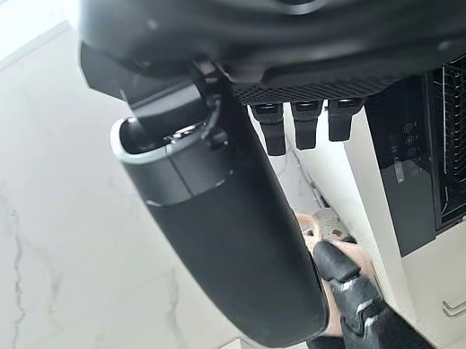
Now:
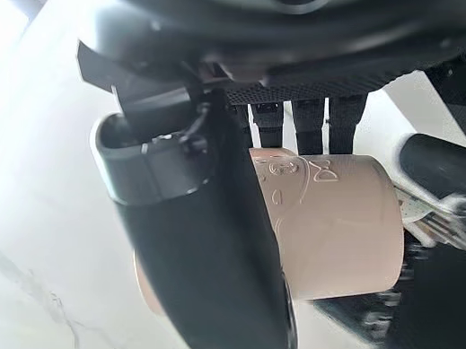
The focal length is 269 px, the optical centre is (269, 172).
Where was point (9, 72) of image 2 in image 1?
[55, 4]
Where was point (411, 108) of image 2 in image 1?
[368, 199]
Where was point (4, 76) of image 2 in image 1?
[48, 5]
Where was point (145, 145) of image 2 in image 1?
moved
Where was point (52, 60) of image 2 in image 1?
hidden
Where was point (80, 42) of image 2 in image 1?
on the gripper
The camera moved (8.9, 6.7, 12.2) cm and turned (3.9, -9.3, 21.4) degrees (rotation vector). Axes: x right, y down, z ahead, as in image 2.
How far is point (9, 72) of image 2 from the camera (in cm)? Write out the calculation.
Match in image 1: (55, 4)
Lens distortion: small
With the camera's turn undone = (55, 4) rotated by (-3.9, 9.3, -21.4) degrees = (87, 114)
Shift in x = 87 - 9 = 78 px
Pixels from centre = 87 - 269 = -182 px
Depth = (focal length × move right - pixels from centre × move ahead) / shift = (269 × 8.9 - (-182) × 12.2) / 78 = (2394.1 - (-2220.4)) / 78 = 4614.5 / 78 = 59.2 cm
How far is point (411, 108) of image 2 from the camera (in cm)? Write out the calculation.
Match in image 1: (368, 199)
Lens distortion: small
With the camera's turn undone = (368, 199) rotated by (-3.9, 9.3, -21.4) degrees = (428, 170)
Shift in y = 170 - 108 = 62 px
Pixels from centre = 170 - 172 = -2 px
Depth = (focal length × move down - pixels from centre × move ahead) / shift = (269 × 6.7 - (-2) × 12.2) / 62 = (1802.3 - (-24.4)) / 62 = 1826.7 / 62 = 29.5 cm
